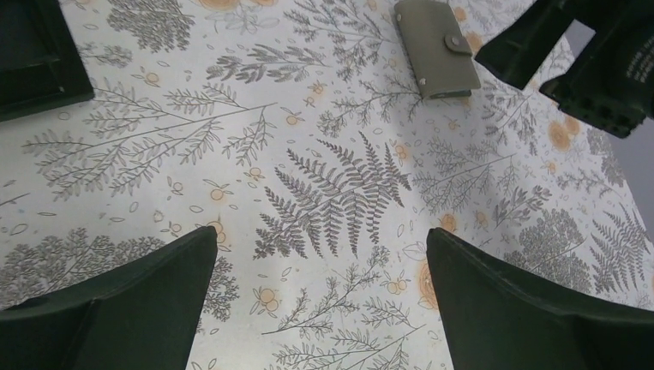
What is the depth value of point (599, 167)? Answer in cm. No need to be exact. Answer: About 48cm from the camera.
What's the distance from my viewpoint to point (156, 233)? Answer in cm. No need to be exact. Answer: The camera is 24cm from point (156, 233).
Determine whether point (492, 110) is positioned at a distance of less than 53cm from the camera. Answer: yes
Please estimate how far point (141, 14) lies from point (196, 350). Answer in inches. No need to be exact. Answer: That's roughly 10in.
